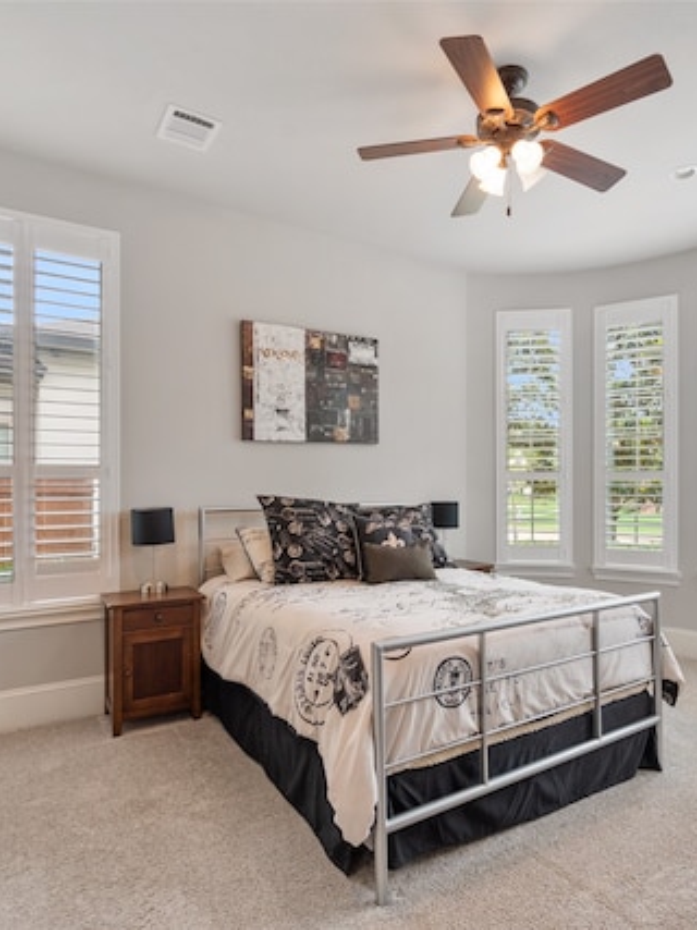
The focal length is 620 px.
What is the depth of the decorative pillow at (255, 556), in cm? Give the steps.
Edges: (252, 526), (263, 582)
Actual span ≈ 32.4 cm
Span in pixels = √((263 - 252)² + (582 - 526)²) = 57 px
Depth = focal length · actual span / span in pixels = 620 · 32.4 / 57 = 352.4 cm
